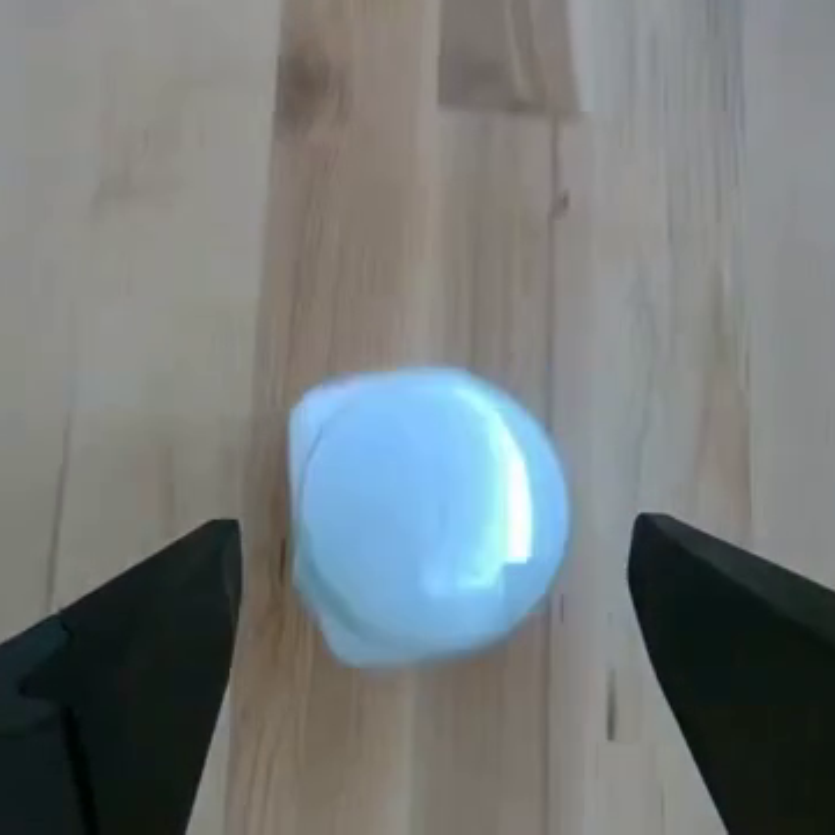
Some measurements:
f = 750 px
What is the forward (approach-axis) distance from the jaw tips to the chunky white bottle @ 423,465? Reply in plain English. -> The forward distance from the fingertips along the approach axis to the chunky white bottle @ 423,465 is 6 mm.
